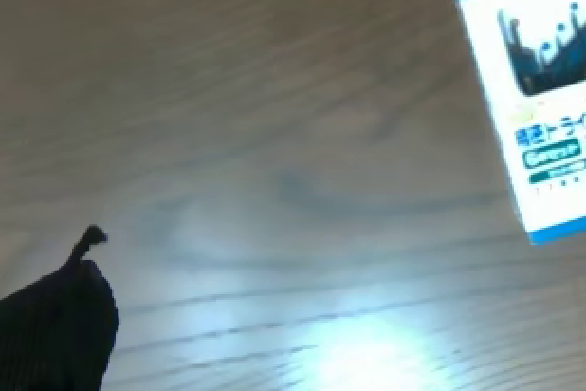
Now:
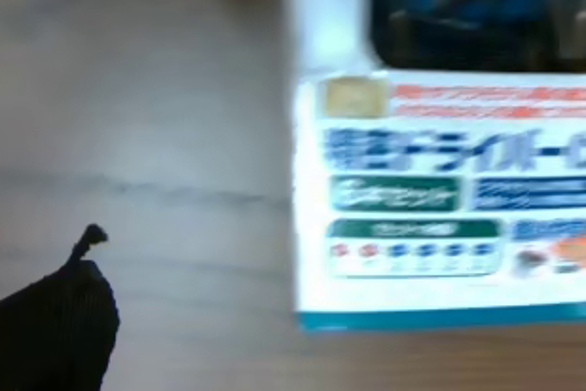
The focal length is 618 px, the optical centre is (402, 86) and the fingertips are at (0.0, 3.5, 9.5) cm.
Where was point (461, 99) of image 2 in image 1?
[564, 100]
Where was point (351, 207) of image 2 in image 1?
[535, 166]
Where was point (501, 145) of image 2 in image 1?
out of view
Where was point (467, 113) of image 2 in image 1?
[568, 105]
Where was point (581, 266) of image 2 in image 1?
out of view
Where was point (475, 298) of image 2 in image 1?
out of view
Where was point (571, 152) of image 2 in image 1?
out of view
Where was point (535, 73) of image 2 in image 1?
out of view
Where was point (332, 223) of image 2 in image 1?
[530, 176]
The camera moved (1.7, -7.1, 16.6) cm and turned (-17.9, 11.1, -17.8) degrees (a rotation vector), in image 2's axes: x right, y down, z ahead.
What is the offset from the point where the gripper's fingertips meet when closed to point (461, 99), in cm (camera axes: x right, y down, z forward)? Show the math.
Match in image 1: (564, 100)
Lens distortion: small
Corrected for the turn = (564, 100) rotated by (17.9, -11.1, 17.8) degrees = (463, -62)
Disparity in y = -62 − 99 = -161 px
Pixels from centre = -62 − 86 = -148 px
Depth = (focal length × move down − pixels from centre × move ahead) ÷ disparity = (618 × (-7.1) − (-148) × 16.6) ÷ (-161) = (-4387.8 − (-2456.8)) ÷ (-161) = -1931 ÷ (-161) = 12.0 cm
Right of the camera = (x − centre x) × depth ÷ focal length = (461 − 402) × 12.0 ÷ 618 = 1.1 cm
Down from the camera = (y − centre y) × depth ÷ focal length = (99 − 86) × 12.0 ÷ 618 = 0.3 cm
Offset = (right, down, depth) − fingertips = (1.1, 0.3, 12.0) − (0.0, 3.5, 9.5) = (1.1, -3.2, 2.5) cm
Between the fingers? no
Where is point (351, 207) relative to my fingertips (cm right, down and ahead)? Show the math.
Match in image 1: (535, 166)
Lens distortion: small
Corrected for the turn = (535, 166) rotated by (17.9, -11.1, 17.8) degrees = (414, -8)
Disparity in y = -8 − 207 = -215 px
Pixels from centre = -8 − 86 = -94 px
Depth = (focal length × move down − pixels from centre × move ahead) ÷ disparity = (618 × (-7.1) − (-94) × 16.6) ÷ (-215) = (-4387.8 − (-1560.4)) ÷ (-215) = -2827.4 ÷ (-215) = 13.2 cm
Right of the camera = (x − centre x) × depth ÷ focal length = (351 − 402) × 13.2 ÷ 618 = -1.1 cm
Down from the camera = (y − centre y) × depth ÷ focal length = (207 − 86) × 13.2 ÷ 618 = 2.6 cm
Offset = (right, down, depth) − fingertips = (-1.1, 2.6, 13.2) − (0.0, 3.5, 9.5) = (-1.1, -0.9, 3.7) cm
Between the fingers? no
